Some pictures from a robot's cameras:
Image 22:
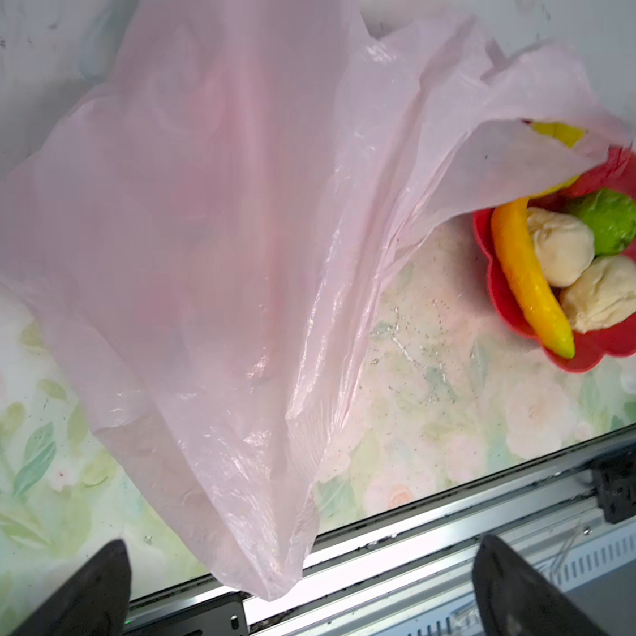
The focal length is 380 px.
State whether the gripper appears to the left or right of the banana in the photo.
left
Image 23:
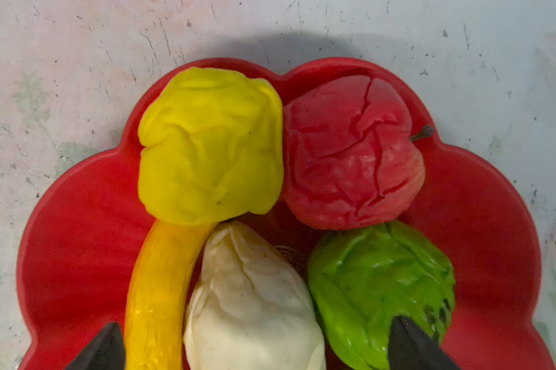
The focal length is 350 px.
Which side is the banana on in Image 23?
left
